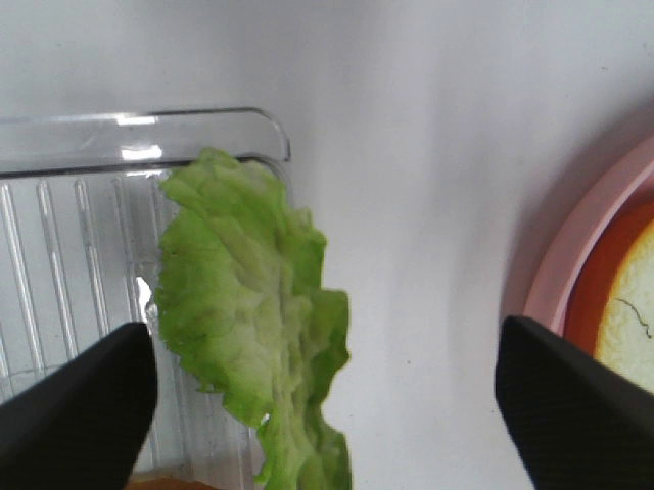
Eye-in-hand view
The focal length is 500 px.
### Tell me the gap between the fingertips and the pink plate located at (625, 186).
approx. 4.9 inches

